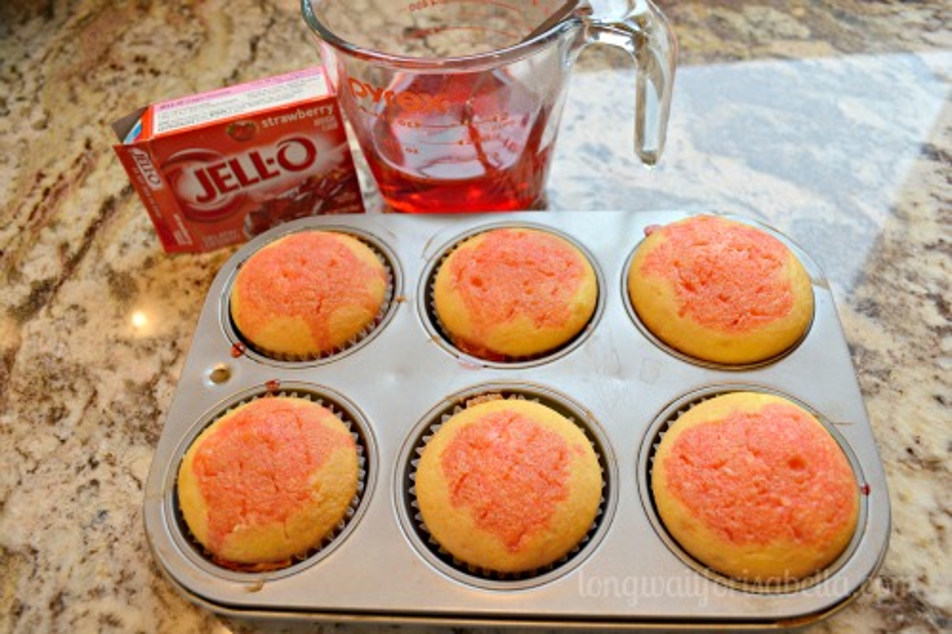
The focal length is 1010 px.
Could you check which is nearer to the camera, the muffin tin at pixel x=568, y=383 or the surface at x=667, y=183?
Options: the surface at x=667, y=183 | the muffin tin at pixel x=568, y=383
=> the muffin tin at pixel x=568, y=383
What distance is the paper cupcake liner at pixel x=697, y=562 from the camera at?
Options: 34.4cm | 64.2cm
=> 34.4cm
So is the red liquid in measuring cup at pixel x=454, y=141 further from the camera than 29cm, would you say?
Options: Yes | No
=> Yes
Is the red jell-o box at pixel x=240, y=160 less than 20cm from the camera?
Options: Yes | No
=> No
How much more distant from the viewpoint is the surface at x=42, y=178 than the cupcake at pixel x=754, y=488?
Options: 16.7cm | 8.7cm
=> 16.7cm
